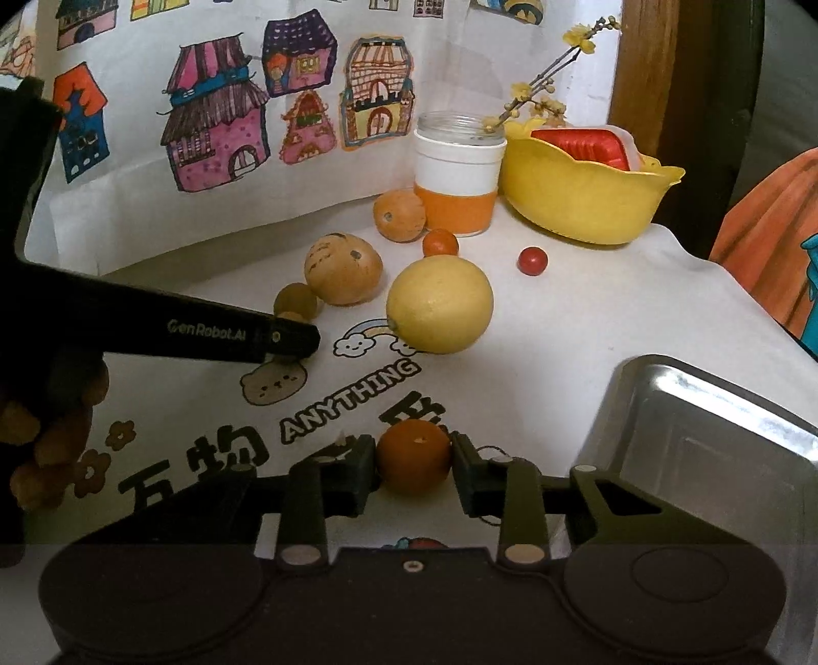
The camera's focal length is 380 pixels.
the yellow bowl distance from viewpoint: 30 cm
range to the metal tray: 18 cm
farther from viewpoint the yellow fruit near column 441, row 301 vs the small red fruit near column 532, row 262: the small red fruit
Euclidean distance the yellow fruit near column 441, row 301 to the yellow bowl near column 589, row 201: 21 cm
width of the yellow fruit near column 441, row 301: 6 cm
